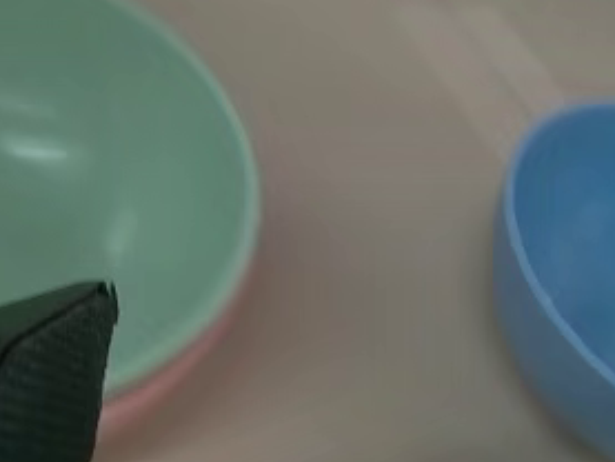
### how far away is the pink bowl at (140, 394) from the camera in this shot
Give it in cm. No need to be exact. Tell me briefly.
Close to 20 cm.

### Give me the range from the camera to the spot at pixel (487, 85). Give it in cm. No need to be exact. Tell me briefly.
The depth is 35 cm.

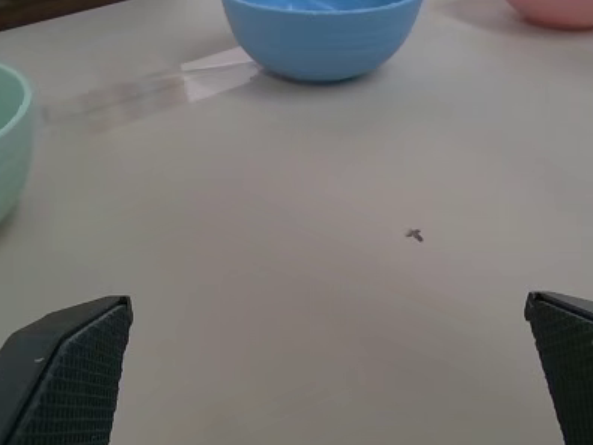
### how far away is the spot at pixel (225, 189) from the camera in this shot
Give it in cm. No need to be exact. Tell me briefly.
Close to 30 cm.

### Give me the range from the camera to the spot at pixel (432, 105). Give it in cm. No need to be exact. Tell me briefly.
The depth is 37 cm.

